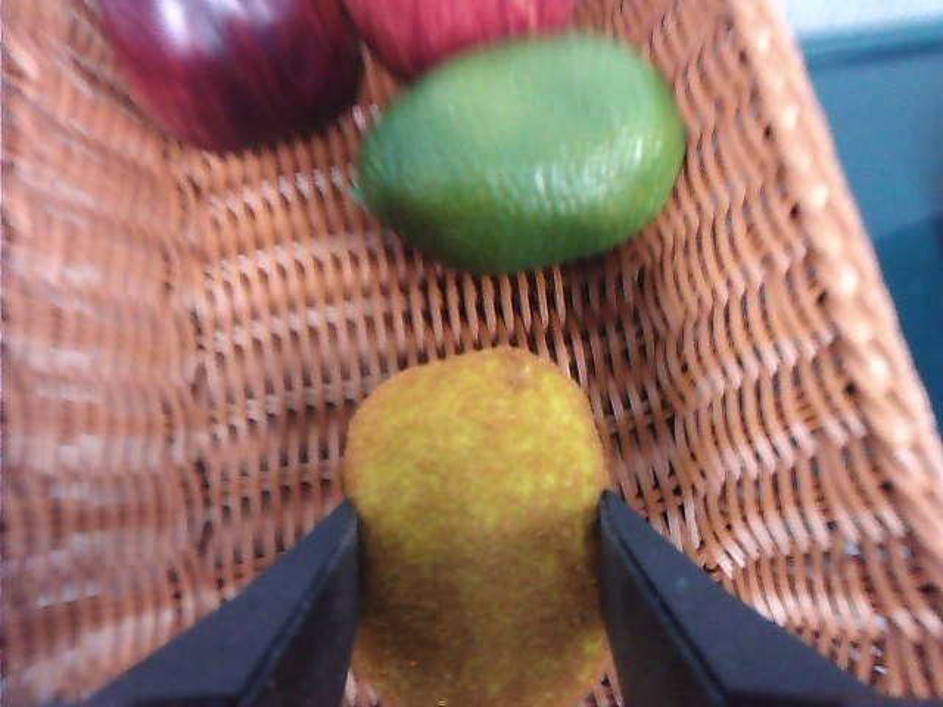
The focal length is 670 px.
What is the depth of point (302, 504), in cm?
17.8
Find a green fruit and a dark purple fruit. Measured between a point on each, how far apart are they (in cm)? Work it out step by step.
Green fruit: pixel (523, 146), depth ≈ 15.3 cm
Dark purple fruit: pixel (237, 59), depth ≈ 16.2 cm
Gap across the image ≈ 7.2 cm
Depth gap = 16.2 − 15.3 = 0.9 cm
Total distance = √(gap across the image² + depth gap²) = √(7.2² + 0.9²) = 7.3 cm
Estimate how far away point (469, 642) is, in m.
0.110
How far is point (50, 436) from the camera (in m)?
0.146
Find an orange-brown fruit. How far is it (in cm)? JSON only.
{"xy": [479, 514], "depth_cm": 10.9}
